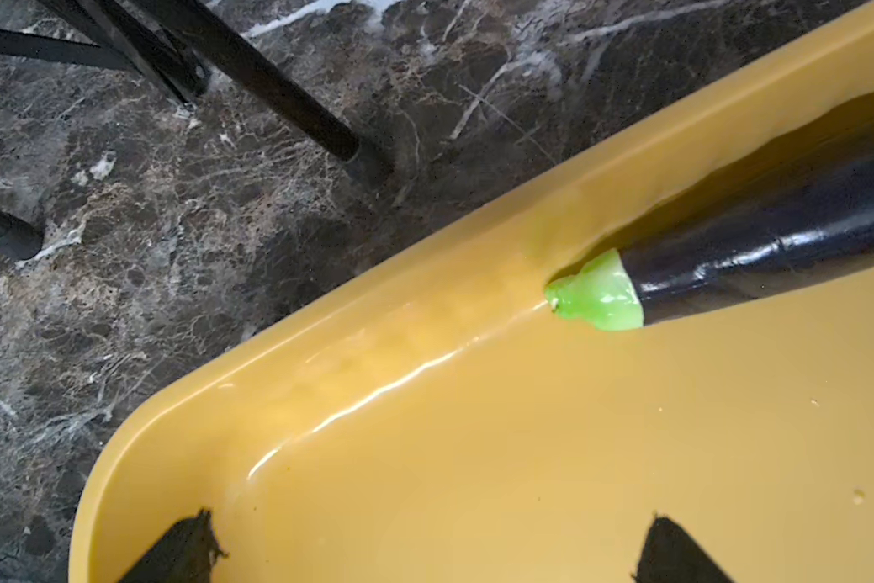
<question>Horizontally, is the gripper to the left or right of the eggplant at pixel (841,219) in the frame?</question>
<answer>left</answer>
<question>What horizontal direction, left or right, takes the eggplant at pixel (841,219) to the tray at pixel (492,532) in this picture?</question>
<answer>left</answer>
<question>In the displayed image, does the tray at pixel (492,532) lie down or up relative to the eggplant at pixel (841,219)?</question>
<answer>down</answer>
